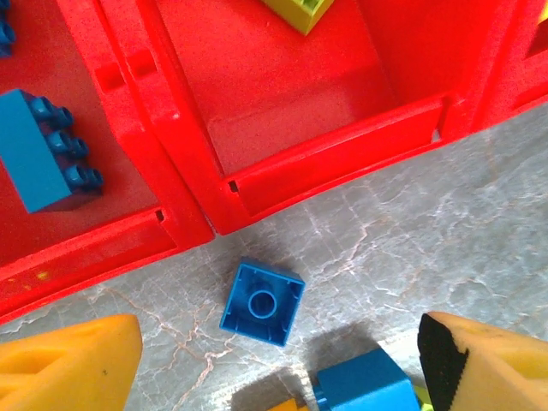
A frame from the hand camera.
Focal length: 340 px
Give me the in-plane correction for aiming the gripper at the green lego at (301, 13).
(1) right 12 millimeters, then up 85 millimeters (2) right 12 millimeters, then down 85 millimeters
1
Work out how far the gripper fingertips are from the blue lego at (267, 293).
(1) 63 millimeters (2) 660 millimeters (3) 137 millimeters (4) 301 millimeters
1
Report the horizontal and vertical correction that brings the gripper in line with the blue brick at (370, 381).
(1) left 45 millimeters, then down 70 millimeters (2) left 45 millimeters, then up 70 millimeters (3) right 45 millimeters, then up 70 millimeters (4) right 45 millimeters, then down 70 millimeters
4
What advance is still needed to bring the fingertips level with the blue brick at (370, 381)?
(1) 52 millimeters (2) 37 millimeters
2
